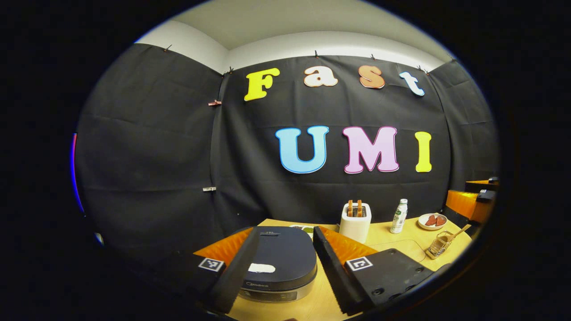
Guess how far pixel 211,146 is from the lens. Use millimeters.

1006 millimeters

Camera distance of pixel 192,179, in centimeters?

83.4 centimeters

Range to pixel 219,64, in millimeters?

1069 millimeters

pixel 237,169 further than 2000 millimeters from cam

Nope

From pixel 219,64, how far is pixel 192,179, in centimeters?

135.0 centimeters

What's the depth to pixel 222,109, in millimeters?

1040 millimeters

